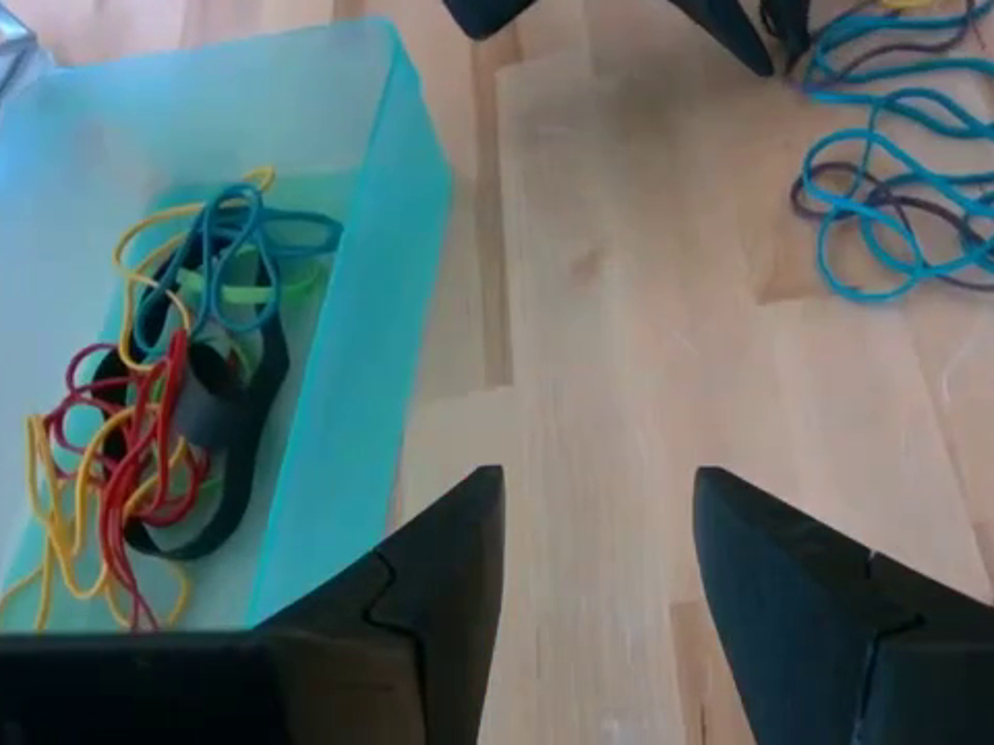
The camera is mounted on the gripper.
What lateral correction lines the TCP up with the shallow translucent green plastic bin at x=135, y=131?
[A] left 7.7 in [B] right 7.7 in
[A] left 7.7 in
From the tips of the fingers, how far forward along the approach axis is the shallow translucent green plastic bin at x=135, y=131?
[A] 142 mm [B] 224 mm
[B] 224 mm
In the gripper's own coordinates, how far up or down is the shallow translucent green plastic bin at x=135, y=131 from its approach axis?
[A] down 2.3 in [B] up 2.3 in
[B] up 2.3 in
